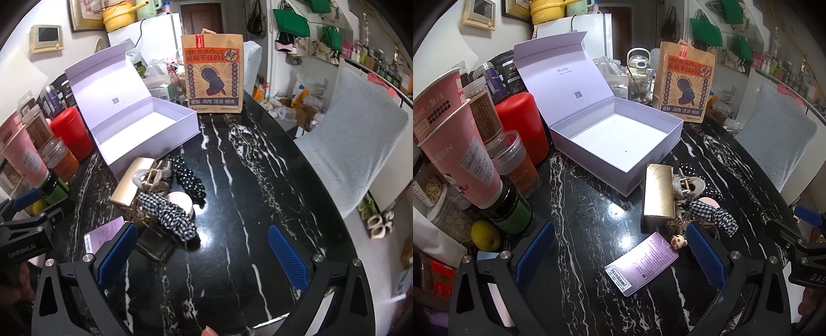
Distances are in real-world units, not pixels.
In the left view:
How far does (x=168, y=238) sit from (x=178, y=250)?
0.027 metres

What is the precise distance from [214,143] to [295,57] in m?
2.085

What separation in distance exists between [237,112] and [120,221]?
1.306 feet

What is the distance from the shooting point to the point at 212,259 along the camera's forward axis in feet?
0.634

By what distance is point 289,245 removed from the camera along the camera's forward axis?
0.078 meters

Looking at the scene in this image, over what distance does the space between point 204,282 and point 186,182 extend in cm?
15.5

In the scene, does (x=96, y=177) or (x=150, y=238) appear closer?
(x=150, y=238)

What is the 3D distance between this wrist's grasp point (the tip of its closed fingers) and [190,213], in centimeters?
9.8

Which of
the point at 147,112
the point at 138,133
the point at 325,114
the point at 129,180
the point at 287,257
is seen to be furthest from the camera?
the point at 325,114

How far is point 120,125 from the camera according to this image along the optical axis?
421mm

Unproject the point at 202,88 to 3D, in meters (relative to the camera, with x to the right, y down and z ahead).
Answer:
(-0.004, -0.236, 0.381)

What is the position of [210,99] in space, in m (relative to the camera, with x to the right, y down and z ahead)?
(0.018, -0.214, 0.401)

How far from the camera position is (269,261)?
0.592ft

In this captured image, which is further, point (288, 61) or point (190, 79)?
point (288, 61)

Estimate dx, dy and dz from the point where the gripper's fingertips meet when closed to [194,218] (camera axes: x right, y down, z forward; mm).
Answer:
(-15, 28, 108)

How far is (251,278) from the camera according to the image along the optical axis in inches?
6.69

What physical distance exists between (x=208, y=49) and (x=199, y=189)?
0.333 metres

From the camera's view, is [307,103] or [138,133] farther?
[307,103]

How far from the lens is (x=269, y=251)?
19.0cm

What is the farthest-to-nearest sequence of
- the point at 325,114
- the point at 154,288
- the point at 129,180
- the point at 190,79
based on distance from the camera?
the point at 325,114, the point at 190,79, the point at 129,180, the point at 154,288

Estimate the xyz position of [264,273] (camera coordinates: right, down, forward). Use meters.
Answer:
(0.080, 0.128, 0.171)

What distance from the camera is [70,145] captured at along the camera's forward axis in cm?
31.3

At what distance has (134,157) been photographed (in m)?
0.285

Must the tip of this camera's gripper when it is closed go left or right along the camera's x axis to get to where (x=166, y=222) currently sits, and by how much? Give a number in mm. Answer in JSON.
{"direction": "left", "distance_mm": 46}

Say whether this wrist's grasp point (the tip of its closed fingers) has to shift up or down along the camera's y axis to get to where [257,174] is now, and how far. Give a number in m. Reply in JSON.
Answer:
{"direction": "up", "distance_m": 0.040}

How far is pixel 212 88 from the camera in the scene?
37.9 centimetres

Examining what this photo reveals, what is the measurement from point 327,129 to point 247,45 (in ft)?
1.967
